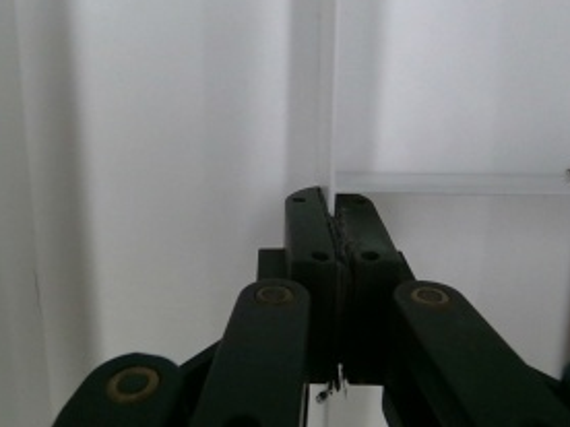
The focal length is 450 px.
Is pixel (323, 347) farther from the camera than pixel (106, 333), or is it the other way around?
(A) pixel (323, 347) (B) pixel (106, 333)
B
Is distance camera to pixel (360, 293) smaller than 5.5 cm?
(A) Yes (B) No
B
Depth reading at pixel (509, 279)?
(A) 3.9 cm (B) 1.8 cm (C) 8.3 cm (D) 18.0 cm
D
Measure how much further back pixel (170, 203) is relative to pixel (347, 281).
(A) 9.5 cm (B) 19.8 cm
A
How far is it from pixel (347, 281) over to pixel (238, 130)?
(A) 6.6 cm (B) 10.5 cm
B
Find the distance between pixel (238, 130) and the camera.
(A) 29.8 cm (B) 17.6 cm
B
